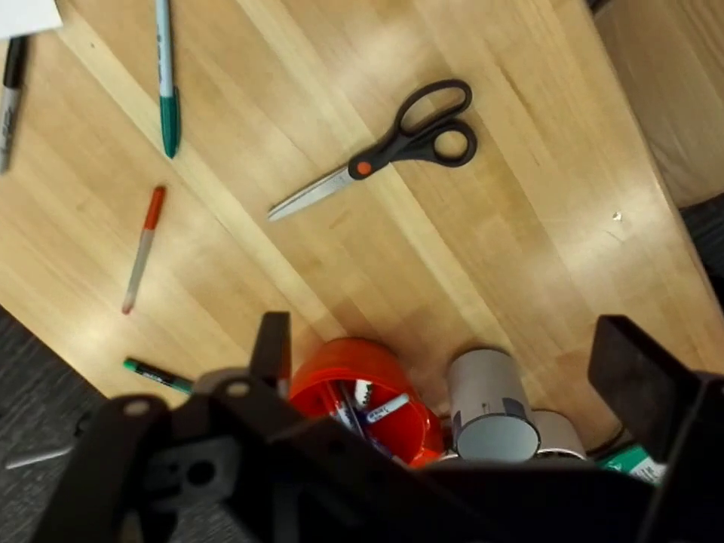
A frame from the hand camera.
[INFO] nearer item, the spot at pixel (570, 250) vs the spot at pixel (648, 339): spot at pixel (648, 339)
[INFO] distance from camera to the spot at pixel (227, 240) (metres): 0.505
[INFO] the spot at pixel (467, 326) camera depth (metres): 0.542
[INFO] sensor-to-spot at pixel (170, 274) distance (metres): 0.526
